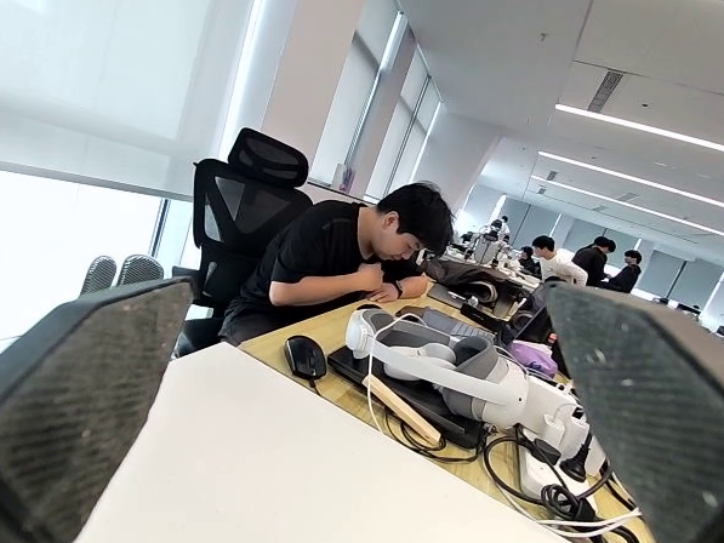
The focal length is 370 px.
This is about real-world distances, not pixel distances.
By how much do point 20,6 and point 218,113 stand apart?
2.334 feet

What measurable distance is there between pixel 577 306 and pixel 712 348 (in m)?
0.025

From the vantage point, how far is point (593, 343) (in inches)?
2.73

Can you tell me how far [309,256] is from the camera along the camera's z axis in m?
1.016

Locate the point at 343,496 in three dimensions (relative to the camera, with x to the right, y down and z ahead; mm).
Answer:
(-18, 225, 364)

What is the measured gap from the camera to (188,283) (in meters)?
0.087

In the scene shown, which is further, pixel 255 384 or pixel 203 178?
pixel 203 178

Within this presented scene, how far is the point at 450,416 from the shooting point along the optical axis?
0.543m

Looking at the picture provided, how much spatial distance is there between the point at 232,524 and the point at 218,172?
117.7 centimetres

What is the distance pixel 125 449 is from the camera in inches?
2.61

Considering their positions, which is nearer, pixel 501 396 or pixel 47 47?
pixel 501 396

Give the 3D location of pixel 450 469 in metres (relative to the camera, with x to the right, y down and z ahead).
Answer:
(0.115, 0.258, 0.471)

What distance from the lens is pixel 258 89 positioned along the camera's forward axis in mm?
1430

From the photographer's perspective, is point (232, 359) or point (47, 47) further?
point (47, 47)

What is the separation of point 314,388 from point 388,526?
0.228m

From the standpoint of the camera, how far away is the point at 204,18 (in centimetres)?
141.6

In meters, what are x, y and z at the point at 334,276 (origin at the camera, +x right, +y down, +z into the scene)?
(-0.080, 0.015, 1.050)

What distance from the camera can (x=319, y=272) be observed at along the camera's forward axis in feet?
3.397

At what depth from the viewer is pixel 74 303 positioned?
0.200 ft

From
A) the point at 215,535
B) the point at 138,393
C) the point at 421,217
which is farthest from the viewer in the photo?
the point at 421,217

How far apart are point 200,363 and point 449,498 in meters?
0.355

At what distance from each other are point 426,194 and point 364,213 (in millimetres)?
191

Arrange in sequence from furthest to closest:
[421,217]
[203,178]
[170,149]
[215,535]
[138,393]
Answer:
1. [170,149]
2. [203,178]
3. [421,217]
4. [215,535]
5. [138,393]
